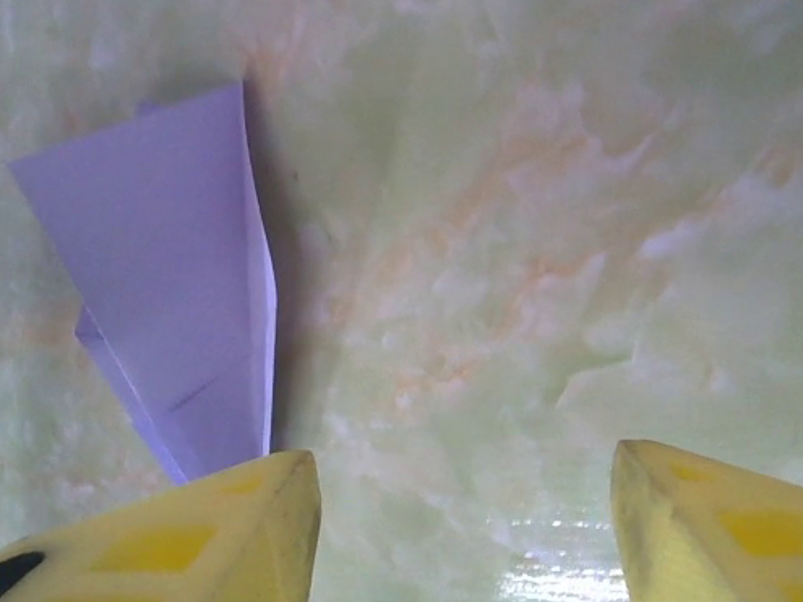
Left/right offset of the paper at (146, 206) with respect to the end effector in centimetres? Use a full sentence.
Laterally, the paper at (146, 206) lies away from the gripper tips by 10.9 cm left.
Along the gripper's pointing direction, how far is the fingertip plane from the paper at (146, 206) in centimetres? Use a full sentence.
The gripper's remaining advance to be level with the paper at (146, 206) is 13.5 cm.
